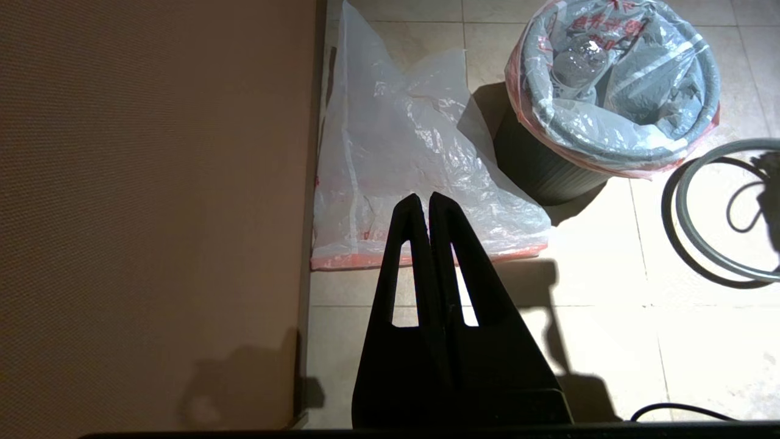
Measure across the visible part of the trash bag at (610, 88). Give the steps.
Physical size ≈ 26.3 cm
Edges: (507, 88), (719, 88)
Size in pixels = 719 − 507 = 212 px
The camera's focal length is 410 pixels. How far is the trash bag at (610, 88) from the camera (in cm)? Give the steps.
Distance = focal length × physical size ÷ size in pixels = 410 × 26.3 ÷ 212 = 50.9 cm
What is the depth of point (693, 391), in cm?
67.1
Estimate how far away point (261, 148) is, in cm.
45.0
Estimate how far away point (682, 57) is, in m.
0.534
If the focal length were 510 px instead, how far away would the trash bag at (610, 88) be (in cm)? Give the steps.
Distance = focal length × physical size ÷ size in pixels = 510 × 26.3 ÷ 212 = 63.3 cm
